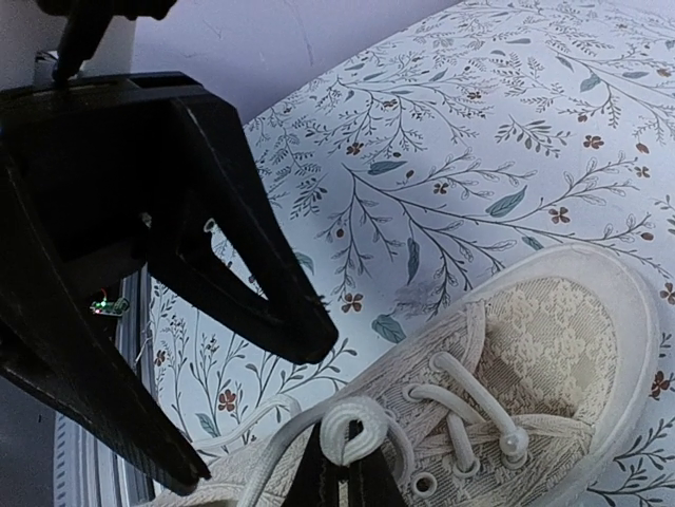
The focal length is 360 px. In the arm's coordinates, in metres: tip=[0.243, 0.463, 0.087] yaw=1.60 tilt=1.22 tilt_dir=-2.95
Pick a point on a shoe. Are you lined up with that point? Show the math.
Shoe: pixel (488, 398)
Spot straight below the gripper: (412, 465)
Error right in the image ~ 0.041 m
Error up in the image ~ 0.009 m
Image right, in the arm's axes = (cos(yaw), sin(yaw)) = (cos(1.60), sin(1.60)) = (-0.029, 1.000)
Image up, in the arm's axes = (-sin(yaw), cos(yaw)) = (-1.000, -0.029)
Move = error right * image right + error up * image up = 0.041 * (-0.029, 1.000) + 0.009 * (-1.000, -0.029) = (-0.010, 0.041) m
Target = tip + move = (0.243, 0.463) + (-0.010, 0.041) = (0.233, 0.504) m
Length of the move = sqrt((-0.010)**2 + 0.041**2) = 0.042 m
Lined up (within 0.02 m)? 0.042 >= 0.02, so no
